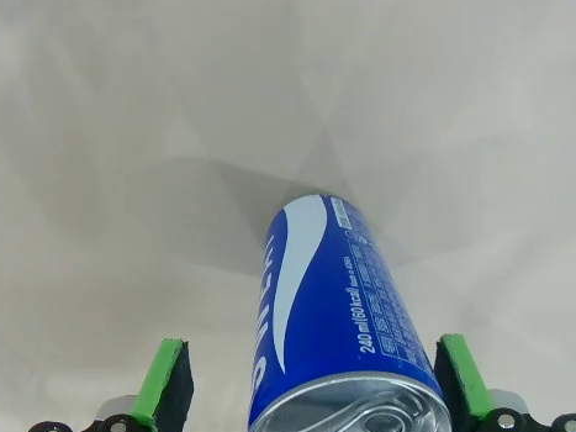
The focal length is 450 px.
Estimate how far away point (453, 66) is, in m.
0.19
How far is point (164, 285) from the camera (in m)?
0.23
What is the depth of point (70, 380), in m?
0.26
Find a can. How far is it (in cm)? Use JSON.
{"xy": [349, 417], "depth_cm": 9.8}
